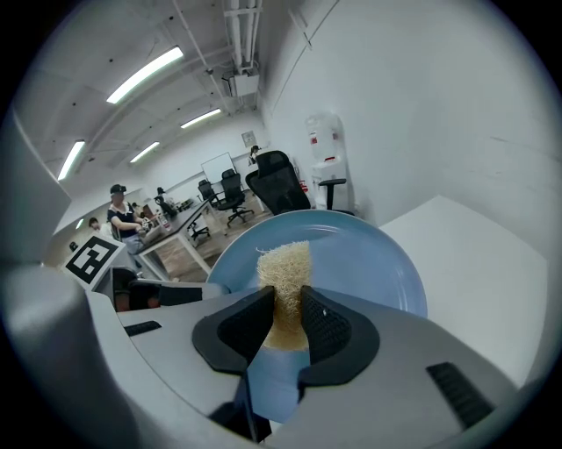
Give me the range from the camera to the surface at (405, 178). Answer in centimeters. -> about 64.2 cm
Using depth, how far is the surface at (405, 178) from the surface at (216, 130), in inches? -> about 208.7 in
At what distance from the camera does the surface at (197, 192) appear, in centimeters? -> about 429.5 cm
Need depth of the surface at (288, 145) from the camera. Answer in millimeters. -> about 2575 mm
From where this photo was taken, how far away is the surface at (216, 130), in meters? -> about 3.696 m
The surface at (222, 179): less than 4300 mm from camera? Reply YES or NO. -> YES
